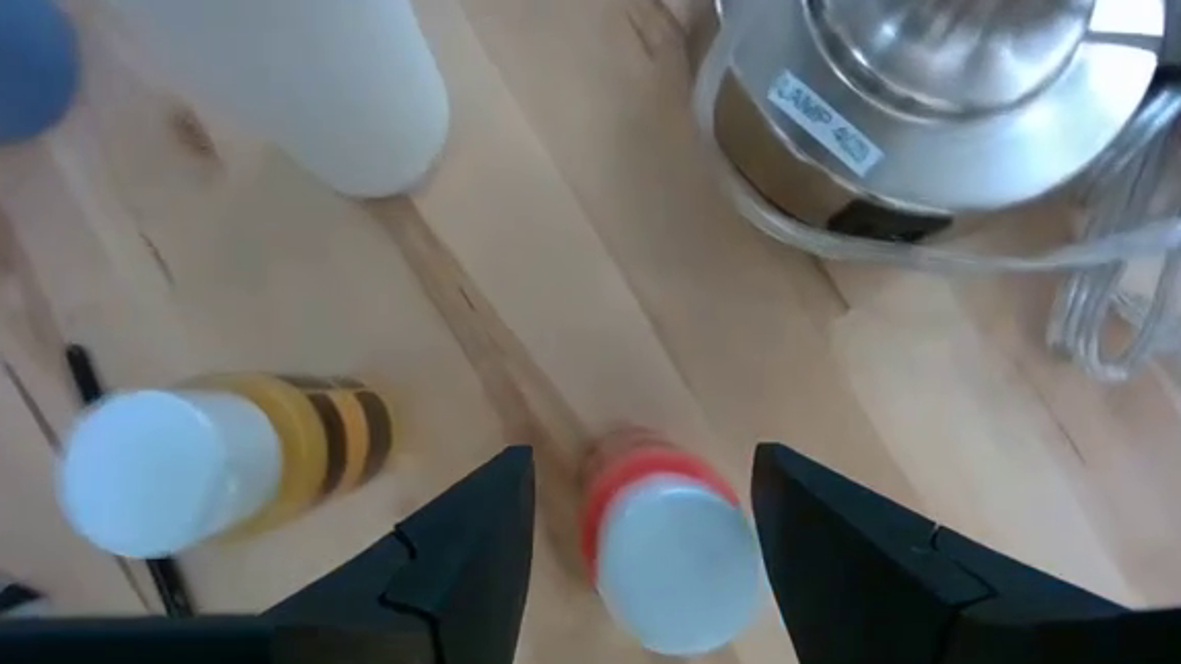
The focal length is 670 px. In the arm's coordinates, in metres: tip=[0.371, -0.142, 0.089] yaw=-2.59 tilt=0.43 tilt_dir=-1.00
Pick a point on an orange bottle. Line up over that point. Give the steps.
Orange bottle: at (169, 471)
Where the gripper would land: (660, 478)
Error right in the picture ≈ -0.078 m
Error up in the picture ≈ 0.001 m
Picture right, in the arm's axes = (cos(yaw), sin(yaw)) = (cos(-2.59), sin(-2.59)) = (-0.852, -0.524)
Picture up, in the arm's axes = (-sin(yaw), cos(yaw)) = (0.524, -0.852)
Move = error right × picture right + error up × picture up = -0.078 × (-0.852, -0.524) + 0.001 × (0.524, -0.852) = (0.067, 0.040) m
New position = tip + move = (0.371, -0.142) + (0.067, 0.040) = (0.438, -0.102) m
Distance to move = √(0.067² + 0.040²) = 0.078 m
Lined up already (within 0.02 m)? 0.078 ≥ 0.02, so no
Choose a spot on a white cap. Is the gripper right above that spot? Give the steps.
White cap: at (665, 556)
Where the gripper would land: (660, 478)
Error right in the picture ≈ 0.001 m
Error up in the picture ≈ -0.012 m
Picture right, in the arm's axes = (cos(yaw), sin(yaw)) = (cos(-2.59), sin(-2.59)) = (-0.852, -0.524)
Picture up, in the arm's axes = (-sin(yaw), cos(yaw)) = (0.524, -0.852)
Move = error right × picture right + error up × picture up = 0.001 × (-0.852, -0.524) + (-0.012) × (0.524, -0.852) = (-0.007, 0.010) m
New position = tip + move = (0.371, -0.142) + (-0.007, 0.010) = (0.364, -0.132) m
Distance to move = √((-0.007)² + 0.010²) = 0.012 m
Lined up (within 0.02 m)? 0.012 < 0.02, so yes
